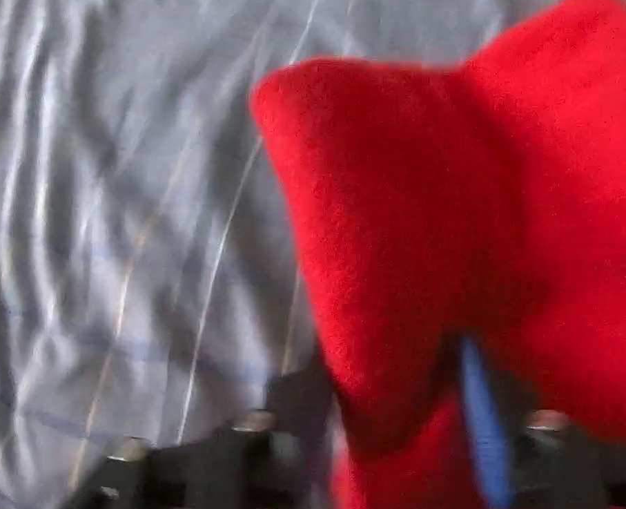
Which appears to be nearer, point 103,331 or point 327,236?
point 327,236

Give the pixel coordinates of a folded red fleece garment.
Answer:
(509,215)

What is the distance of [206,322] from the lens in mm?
206

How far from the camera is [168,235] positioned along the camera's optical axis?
0.23 meters

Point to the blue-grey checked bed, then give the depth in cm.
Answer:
(76,159), 26.2 cm

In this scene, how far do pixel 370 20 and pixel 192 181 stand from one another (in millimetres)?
312

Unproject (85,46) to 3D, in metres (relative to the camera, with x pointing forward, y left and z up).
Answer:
(0.349, 0.242, 0.199)

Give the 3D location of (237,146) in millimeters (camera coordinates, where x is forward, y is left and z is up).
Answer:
(281, 53, 72)

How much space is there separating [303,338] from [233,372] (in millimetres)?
39

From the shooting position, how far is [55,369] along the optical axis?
185 mm

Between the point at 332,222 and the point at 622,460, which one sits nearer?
the point at 622,460

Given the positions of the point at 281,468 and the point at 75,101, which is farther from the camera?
the point at 75,101

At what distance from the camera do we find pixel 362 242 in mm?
120

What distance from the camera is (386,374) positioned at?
11.1 cm

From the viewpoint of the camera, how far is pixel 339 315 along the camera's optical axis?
0.374 feet

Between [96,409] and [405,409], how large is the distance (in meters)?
0.15

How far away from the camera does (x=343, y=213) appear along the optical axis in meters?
0.12

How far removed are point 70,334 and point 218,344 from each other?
0.08m

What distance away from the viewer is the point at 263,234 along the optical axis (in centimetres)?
24.1
